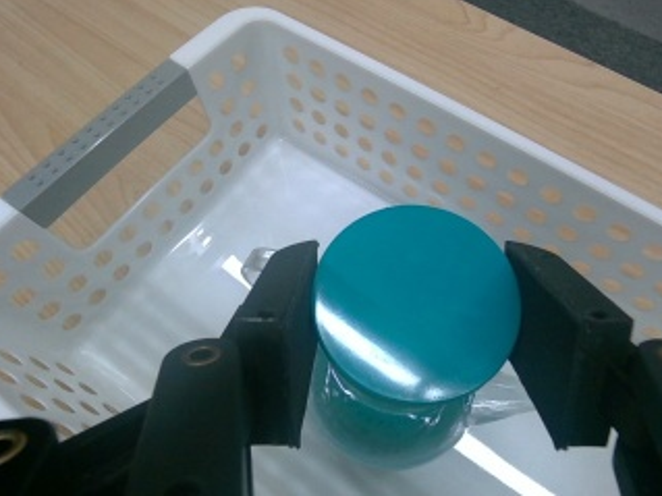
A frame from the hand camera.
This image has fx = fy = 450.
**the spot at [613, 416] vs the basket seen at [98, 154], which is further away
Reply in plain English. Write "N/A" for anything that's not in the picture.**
The basket seen at [98, 154] is further away.

